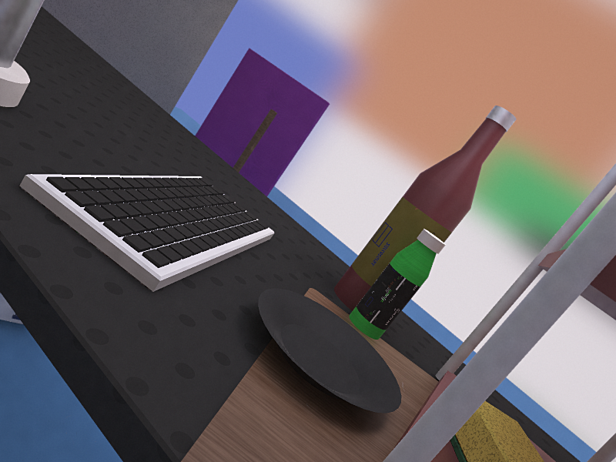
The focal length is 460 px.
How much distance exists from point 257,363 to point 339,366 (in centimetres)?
9.9

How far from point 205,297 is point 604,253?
0.29 meters

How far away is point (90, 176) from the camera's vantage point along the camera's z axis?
408 mm

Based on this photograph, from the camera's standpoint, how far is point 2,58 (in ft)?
1.45

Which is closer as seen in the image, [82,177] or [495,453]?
[495,453]

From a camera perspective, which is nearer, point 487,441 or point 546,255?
point 487,441

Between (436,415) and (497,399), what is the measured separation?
52.0 cm

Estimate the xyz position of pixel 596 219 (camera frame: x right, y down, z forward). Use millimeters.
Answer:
(109, -4, 175)

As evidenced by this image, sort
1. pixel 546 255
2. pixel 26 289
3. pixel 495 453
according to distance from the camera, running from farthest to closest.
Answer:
pixel 546 255, pixel 495 453, pixel 26 289

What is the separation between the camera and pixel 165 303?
33.3 cm

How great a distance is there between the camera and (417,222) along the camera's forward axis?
0.55 m

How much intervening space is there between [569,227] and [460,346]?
0.588 feet

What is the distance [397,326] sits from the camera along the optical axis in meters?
0.65

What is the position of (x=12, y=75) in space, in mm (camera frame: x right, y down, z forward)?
(-282, -148, 444)

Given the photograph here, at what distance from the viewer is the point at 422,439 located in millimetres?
193

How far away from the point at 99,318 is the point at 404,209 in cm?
38.6

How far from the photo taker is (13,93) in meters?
0.45

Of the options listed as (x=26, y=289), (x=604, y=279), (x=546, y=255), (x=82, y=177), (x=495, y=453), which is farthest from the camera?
(x=546, y=255)

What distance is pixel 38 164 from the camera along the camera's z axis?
1.314 ft

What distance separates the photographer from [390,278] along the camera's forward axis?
20.51 inches

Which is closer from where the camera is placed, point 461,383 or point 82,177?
point 461,383

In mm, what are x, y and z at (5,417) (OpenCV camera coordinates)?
(-695, 428, 1066)

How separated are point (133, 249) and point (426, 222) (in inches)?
13.49
